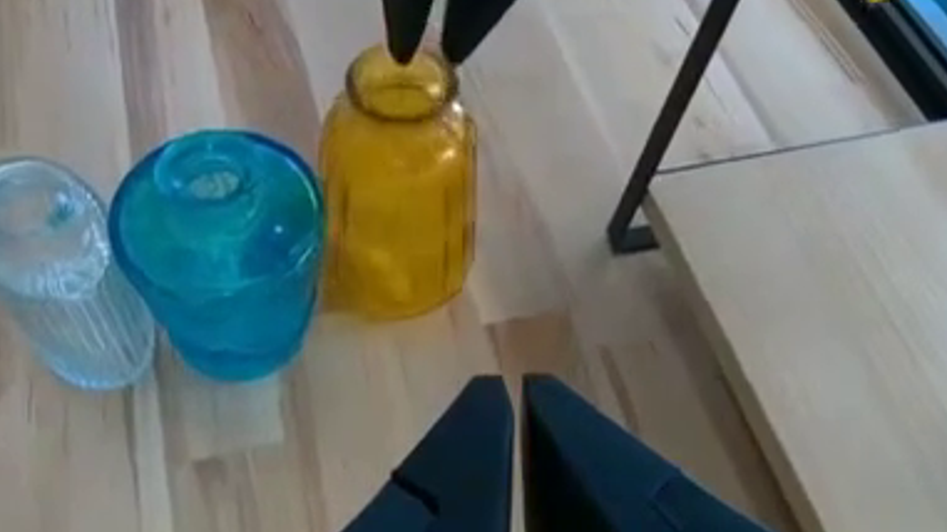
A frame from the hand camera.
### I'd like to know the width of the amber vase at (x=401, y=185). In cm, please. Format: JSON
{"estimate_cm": 5.4}

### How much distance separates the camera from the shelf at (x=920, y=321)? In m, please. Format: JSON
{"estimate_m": 0.310}

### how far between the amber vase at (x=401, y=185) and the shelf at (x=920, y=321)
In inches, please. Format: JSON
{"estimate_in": 8.2}

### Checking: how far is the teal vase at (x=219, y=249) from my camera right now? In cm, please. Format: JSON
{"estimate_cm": 25.0}

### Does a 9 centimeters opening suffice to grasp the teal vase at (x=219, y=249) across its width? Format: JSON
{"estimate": true}

